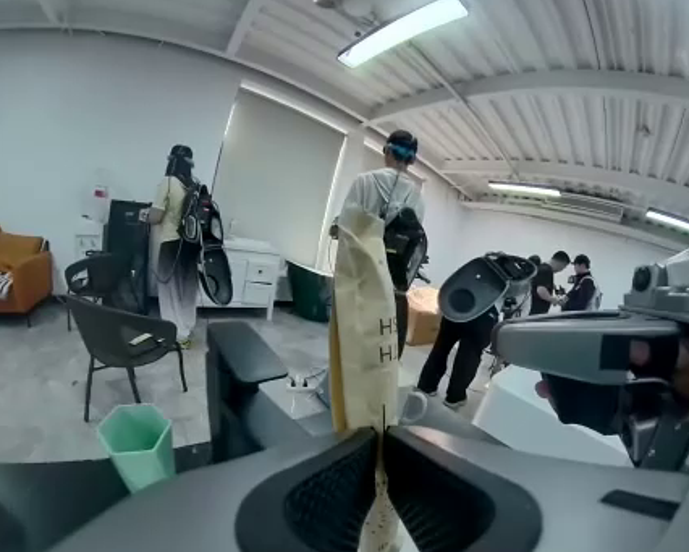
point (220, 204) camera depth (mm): 2651
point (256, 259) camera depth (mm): 2483
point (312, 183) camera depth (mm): 3271
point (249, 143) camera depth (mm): 2660
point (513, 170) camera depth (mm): 2921
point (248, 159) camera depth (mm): 2702
